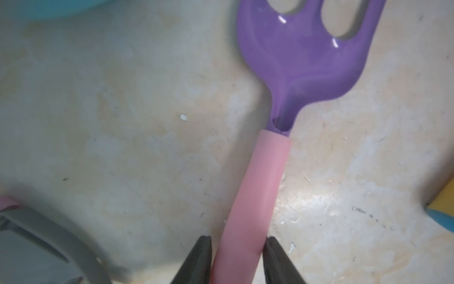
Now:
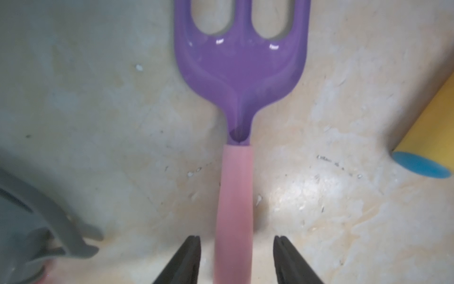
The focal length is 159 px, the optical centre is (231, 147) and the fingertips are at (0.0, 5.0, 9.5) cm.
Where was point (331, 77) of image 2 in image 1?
[371, 133]
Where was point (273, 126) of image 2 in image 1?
[312, 178]
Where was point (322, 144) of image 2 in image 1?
[359, 196]
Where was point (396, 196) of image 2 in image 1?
[427, 248]
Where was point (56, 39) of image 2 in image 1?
[102, 87]
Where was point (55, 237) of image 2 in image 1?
[83, 279]
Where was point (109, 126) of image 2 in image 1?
[147, 172]
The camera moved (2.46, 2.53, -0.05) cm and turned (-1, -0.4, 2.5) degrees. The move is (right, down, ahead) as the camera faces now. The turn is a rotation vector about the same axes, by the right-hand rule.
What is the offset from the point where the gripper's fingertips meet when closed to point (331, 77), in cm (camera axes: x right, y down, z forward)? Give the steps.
In image 1: (371, 133)
Lens distortion: small, but non-square pixels can throw off triangulation
Depth ~ 9.3 cm
Right of the camera ~ 5.9 cm
Down from the camera ~ -3.9 cm
From the fingertips = (right, down, depth) - fingertips = (5.9, -3.9, 9.3) - (0.0, 5.0, 9.5) = (5.9, -8.9, -0.2) cm
If I closed now, would that point be between the fingertips? no
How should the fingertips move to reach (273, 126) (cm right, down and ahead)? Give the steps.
In image 1: (312, 178)
Lens distortion: small, but non-square pixels can throw off triangulation
Depth ~ 9.7 cm
Right of the camera = (x - centre x) * depth / focal length = (273 - 231) * 9.7 / 159 = 2.6 cm
Down from the camera = (y - centre y) * depth / focal length = (126 - 147) * 9.7 / 159 = -1.3 cm
From the fingertips = (right, down, depth) - fingertips = (2.6, -1.3, 9.7) - (0.0, 5.0, 9.5) = (2.6, -6.3, 0.2) cm
If I closed now, would that point be between the fingertips? no
